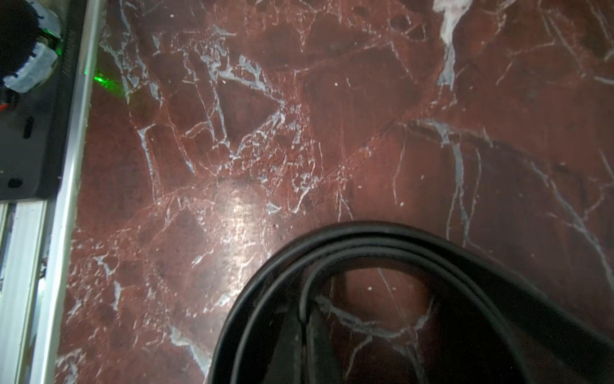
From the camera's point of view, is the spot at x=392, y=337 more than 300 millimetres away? No
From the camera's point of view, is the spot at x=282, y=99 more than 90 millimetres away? Yes
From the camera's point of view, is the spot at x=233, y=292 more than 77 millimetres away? Yes
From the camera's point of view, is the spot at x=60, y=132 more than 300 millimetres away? No
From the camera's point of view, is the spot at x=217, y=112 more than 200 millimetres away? No
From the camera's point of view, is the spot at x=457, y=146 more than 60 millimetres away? Yes
